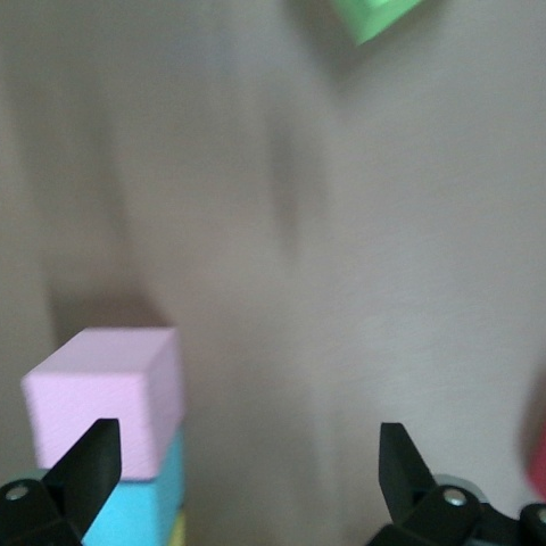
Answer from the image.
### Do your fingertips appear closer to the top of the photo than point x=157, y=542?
Yes.

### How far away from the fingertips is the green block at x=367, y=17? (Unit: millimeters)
Estimated at 184 mm.

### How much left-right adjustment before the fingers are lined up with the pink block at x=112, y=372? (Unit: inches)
Should be 2.7 in left.

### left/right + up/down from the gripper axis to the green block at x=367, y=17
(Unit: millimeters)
You'd move 49 mm right and 173 mm up.

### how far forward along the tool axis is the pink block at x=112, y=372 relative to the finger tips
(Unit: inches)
The pink block at x=112, y=372: 1.7 in.

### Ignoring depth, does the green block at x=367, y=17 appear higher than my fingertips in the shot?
Yes.

